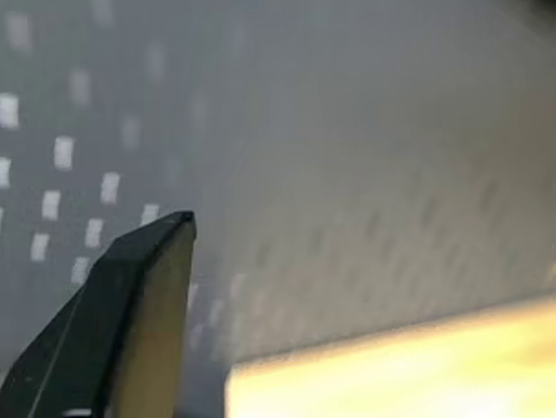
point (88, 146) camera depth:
23.9 cm
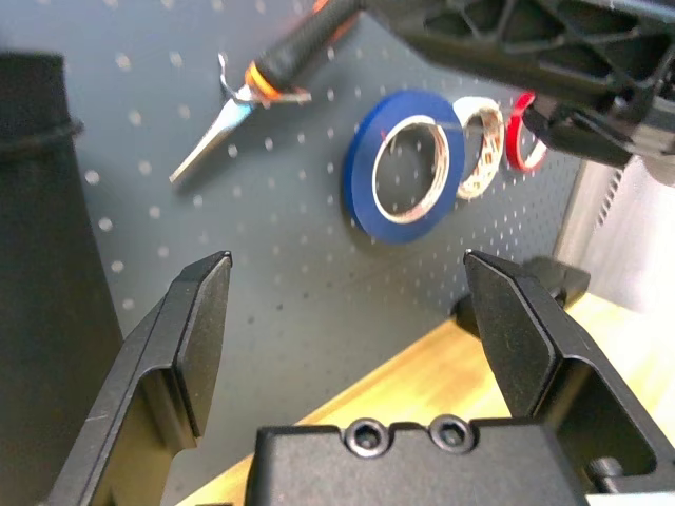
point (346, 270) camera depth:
34.1 cm
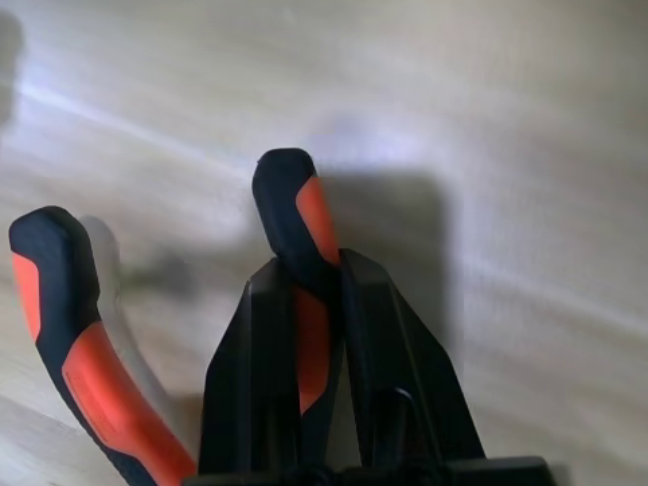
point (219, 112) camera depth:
15.4 cm
